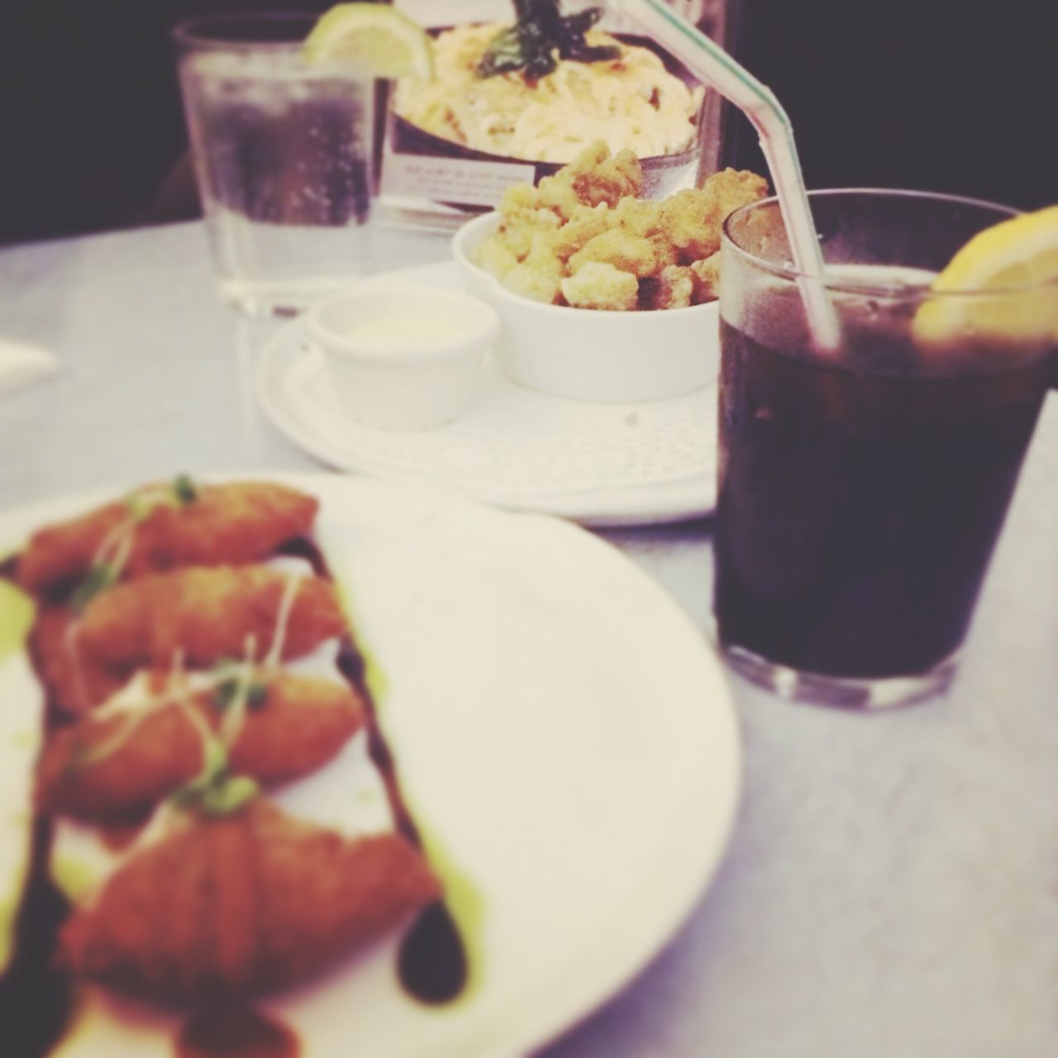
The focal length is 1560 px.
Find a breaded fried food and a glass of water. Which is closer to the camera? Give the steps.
Breaded fried food: at (244, 907), depth ≈ 40.1 cm
Glass of water: at (276, 159), depth ≈ 70.4 cm
Comparison: 40.1 < 70.4
Closer: breaded fried food
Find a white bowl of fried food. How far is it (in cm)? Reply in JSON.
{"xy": [603, 278], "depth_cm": 62.1}
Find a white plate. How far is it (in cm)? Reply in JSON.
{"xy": [509, 437], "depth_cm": 61.3}
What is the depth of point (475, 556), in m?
0.51
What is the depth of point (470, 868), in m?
0.42
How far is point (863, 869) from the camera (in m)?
0.45
